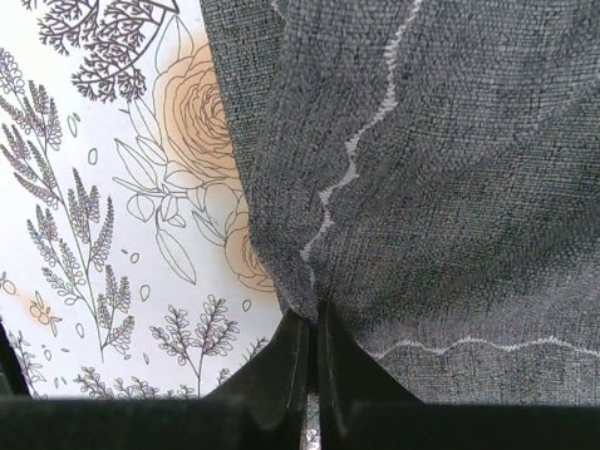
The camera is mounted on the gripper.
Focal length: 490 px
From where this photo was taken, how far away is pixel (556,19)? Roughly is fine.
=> 11 cm
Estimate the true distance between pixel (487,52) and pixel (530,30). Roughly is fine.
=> 1 cm
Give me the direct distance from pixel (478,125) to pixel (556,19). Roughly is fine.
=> 3 cm
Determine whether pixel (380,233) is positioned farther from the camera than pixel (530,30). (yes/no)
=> yes
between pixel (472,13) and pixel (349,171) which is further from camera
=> pixel (349,171)
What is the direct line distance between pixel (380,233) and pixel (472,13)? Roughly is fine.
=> 6 cm
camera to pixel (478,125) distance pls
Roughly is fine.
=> 12 cm
